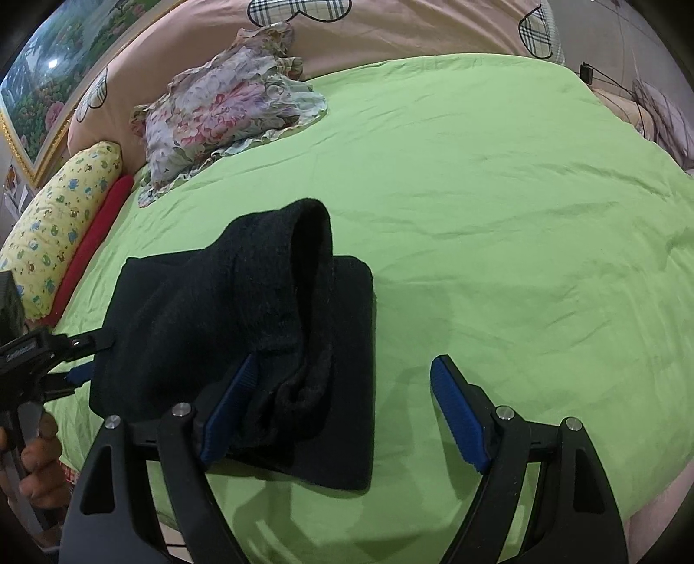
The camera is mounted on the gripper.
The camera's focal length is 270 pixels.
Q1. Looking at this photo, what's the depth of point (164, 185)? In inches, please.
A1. About 17.8 inches

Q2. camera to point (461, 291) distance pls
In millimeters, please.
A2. About 143 millimeters

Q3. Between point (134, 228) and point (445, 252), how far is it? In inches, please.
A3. About 21.1 inches

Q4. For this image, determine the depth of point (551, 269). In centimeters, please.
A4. About 13.0 centimeters

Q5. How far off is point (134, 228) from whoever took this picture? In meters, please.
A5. About 0.390 meters

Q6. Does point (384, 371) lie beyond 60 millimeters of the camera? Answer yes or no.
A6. Yes

